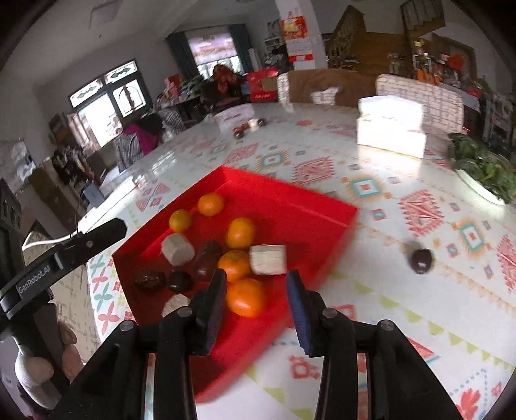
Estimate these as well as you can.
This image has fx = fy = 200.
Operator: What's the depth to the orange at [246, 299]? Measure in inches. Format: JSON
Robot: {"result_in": 6.0}
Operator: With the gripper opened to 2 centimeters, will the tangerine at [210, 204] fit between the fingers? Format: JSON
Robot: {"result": false}
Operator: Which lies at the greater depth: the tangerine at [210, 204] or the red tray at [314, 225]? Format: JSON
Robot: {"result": "tangerine"}
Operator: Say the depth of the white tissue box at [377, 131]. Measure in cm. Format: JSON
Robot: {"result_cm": 29.1}
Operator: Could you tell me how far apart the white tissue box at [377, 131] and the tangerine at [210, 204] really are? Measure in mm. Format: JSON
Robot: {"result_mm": 325}
